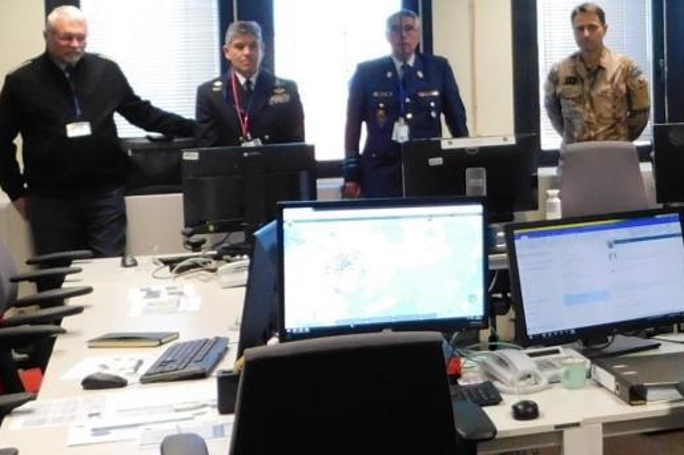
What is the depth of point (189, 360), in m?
3.084
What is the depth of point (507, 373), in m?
2.914
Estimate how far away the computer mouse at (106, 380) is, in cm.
293.2
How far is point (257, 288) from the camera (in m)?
2.939
